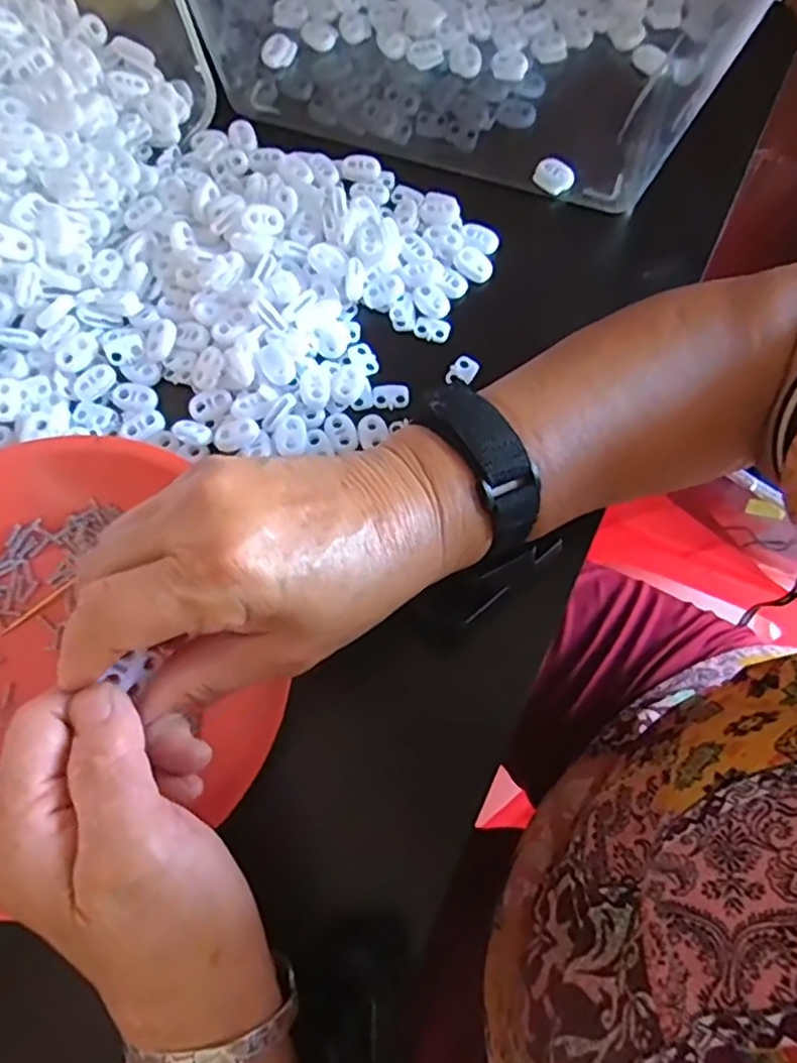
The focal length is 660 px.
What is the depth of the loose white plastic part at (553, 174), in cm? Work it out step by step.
Opposite edges: (536, 165), (571, 188)
True size ≈ 2.4 cm
Size in the image = sqrt((571 - 536)^2 + (188 - 165)^2) = 42 px
Distance from the camera = focal length * true size / size in the image = 660 * 2.4 / 42 = 37.7 cm
